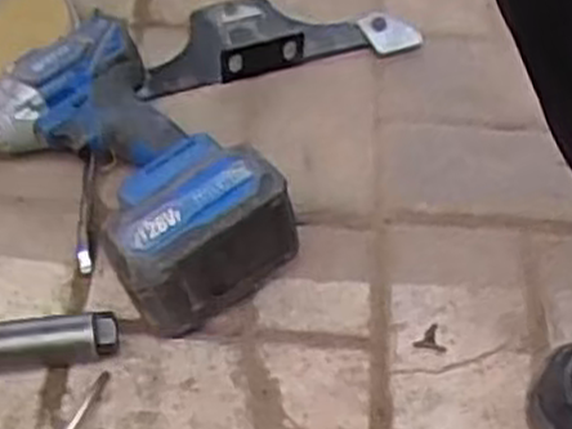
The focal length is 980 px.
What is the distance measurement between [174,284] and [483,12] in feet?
1.257

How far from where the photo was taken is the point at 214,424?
1.897 feet

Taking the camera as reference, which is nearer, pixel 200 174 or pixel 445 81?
pixel 200 174

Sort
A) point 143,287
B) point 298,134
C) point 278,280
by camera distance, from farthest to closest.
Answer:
point 298,134 → point 278,280 → point 143,287

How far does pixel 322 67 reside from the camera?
2.496 ft

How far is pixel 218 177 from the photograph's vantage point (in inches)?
23.02

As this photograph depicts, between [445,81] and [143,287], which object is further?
[445,81]

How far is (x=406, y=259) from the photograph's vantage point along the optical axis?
66.0 centimetres

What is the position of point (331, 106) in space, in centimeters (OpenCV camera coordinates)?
(3.4, -8.1, 74.1)

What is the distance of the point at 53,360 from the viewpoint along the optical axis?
587mm

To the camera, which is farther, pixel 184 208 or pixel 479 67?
pixel 479 67

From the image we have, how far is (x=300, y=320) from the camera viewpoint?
62.7 centimetres

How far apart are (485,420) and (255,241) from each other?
0.173 m

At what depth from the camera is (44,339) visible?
582 mm

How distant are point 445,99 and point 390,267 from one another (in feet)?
0.534

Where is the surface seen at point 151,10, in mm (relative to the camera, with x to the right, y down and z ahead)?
(-106, -160, 772)

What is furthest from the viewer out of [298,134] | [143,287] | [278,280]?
[298,134]

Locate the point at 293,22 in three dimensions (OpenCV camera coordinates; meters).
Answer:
(0.005, -0.153, 0.786)

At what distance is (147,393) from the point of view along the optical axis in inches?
23.16

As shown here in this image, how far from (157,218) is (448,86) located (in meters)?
0.291

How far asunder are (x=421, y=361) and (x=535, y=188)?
0.546 ft

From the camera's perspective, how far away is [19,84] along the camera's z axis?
2.172 ft

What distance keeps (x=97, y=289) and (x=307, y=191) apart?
0.161 meters
